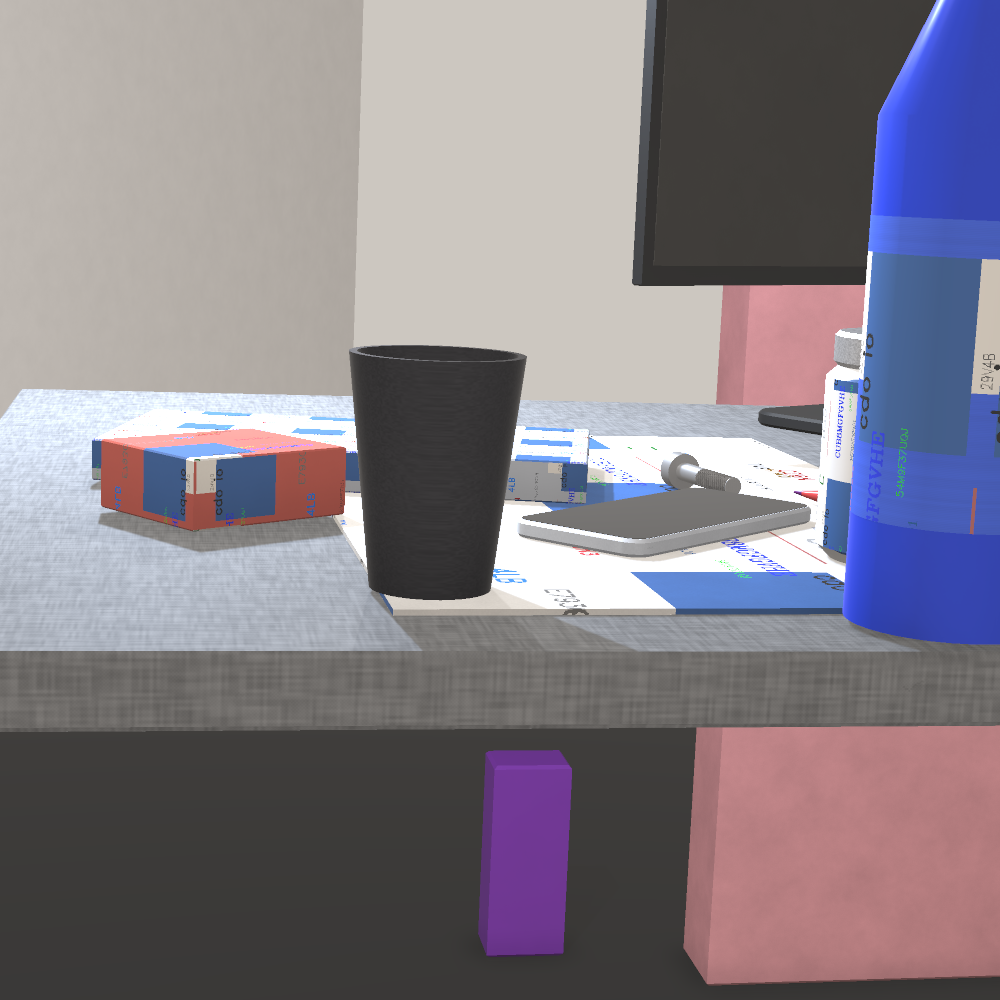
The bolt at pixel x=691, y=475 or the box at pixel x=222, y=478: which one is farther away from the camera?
The bolt.
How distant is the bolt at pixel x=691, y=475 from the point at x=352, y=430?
Approximately 185 millimeters.
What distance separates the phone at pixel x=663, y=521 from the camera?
Approximately 867 millimeters.
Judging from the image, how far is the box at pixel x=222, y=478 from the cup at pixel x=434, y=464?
Approximately 169 millimeters.
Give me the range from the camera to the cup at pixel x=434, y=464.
Approximately 708 millimeters.
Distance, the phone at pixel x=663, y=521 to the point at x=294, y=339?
Approximately 4764 millimeters.
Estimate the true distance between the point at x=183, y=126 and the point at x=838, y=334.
Approximately 4233 millimeters.
